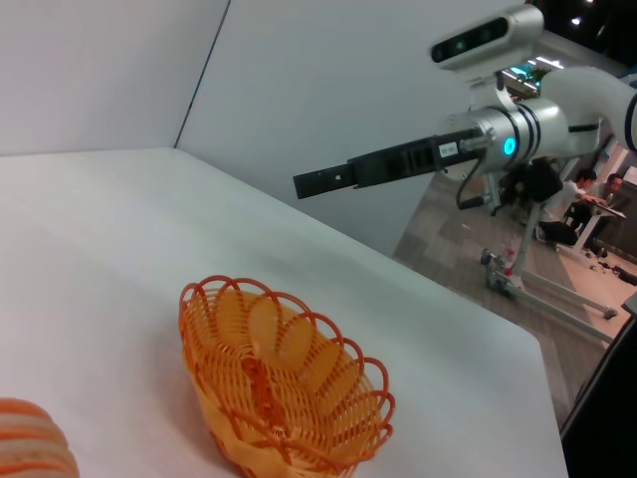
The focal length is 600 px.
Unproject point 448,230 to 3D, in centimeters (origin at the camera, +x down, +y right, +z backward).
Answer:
(-8.2, 95.9, -426.7)

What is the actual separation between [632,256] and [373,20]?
479.0cm

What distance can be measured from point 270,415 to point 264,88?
23.60 inches

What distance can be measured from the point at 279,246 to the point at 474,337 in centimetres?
24.4

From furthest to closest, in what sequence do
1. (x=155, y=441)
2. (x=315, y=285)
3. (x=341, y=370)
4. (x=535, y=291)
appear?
(x=535, y=291) → (x=315, y=285) → (x=341, y=370) → (x=155, y=441)

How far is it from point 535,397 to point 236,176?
0.515m

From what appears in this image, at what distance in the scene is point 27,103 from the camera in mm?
582

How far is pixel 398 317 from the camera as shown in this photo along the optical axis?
25.40 inches

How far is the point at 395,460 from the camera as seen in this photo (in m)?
0.398

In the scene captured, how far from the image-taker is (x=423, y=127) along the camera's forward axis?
2.734ft

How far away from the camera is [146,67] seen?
0.729 metres

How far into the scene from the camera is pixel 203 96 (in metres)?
0.878

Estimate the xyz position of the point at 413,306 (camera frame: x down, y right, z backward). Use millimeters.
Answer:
(74, 117, -701)

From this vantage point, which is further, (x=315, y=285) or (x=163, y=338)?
(x=315, y=285)

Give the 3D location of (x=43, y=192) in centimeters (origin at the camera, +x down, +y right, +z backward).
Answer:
(-4.5, -24.6, -56.0)

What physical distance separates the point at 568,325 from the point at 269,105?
3074mm

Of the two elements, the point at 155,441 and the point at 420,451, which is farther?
the point at 420,451

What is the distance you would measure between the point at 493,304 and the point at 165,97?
2.767 meters

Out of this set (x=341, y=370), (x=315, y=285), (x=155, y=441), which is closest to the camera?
(x=155, y=441)

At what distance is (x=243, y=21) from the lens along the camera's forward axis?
839 millimetres

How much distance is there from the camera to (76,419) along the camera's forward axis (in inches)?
12.35

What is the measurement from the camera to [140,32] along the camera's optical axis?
0.684 metres

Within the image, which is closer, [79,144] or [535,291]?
[79,144]
